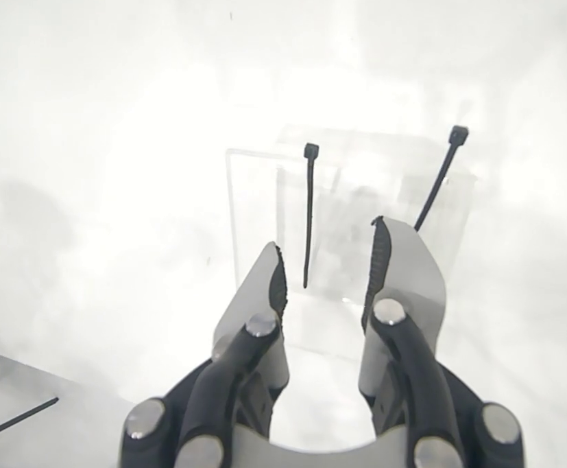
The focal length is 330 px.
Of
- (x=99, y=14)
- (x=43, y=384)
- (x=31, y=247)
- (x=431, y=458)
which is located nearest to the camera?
(x=431, y=458)

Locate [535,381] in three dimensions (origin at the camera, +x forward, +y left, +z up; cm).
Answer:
(14.4, -13.8, -8.1)

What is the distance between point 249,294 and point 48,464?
3760 millimetres

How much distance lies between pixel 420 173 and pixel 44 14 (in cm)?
20.6

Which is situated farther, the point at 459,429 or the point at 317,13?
the point at 317,13

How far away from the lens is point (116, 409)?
1.963 m

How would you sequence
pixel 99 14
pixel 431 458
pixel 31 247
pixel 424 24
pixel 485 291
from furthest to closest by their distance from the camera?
pixel 31 247 → pixel 99 14 → pixel 485 291 → pixel 424 24 → pixel 431 458

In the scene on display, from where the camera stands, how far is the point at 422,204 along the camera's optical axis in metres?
0.137

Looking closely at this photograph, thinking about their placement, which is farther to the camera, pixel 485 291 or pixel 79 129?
pixel 79 129

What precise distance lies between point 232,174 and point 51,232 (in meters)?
0.167

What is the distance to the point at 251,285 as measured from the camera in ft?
0.298

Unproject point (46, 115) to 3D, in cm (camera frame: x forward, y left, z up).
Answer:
(21.1, 13.8, 6.9)

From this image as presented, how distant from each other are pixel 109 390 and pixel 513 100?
0.389 metres

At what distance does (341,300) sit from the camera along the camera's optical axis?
0.175m

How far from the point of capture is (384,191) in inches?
5.63

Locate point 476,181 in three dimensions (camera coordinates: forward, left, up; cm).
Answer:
(12.4, -8.6, 2.3)

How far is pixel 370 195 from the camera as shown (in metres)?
0.146

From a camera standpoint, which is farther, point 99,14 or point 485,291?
point 99,14

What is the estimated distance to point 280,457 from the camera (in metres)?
0.062

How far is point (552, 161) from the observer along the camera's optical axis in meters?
0.110

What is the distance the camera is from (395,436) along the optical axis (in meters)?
0.060

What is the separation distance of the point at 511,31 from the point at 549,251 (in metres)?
0.091

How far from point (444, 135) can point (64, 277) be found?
292mm
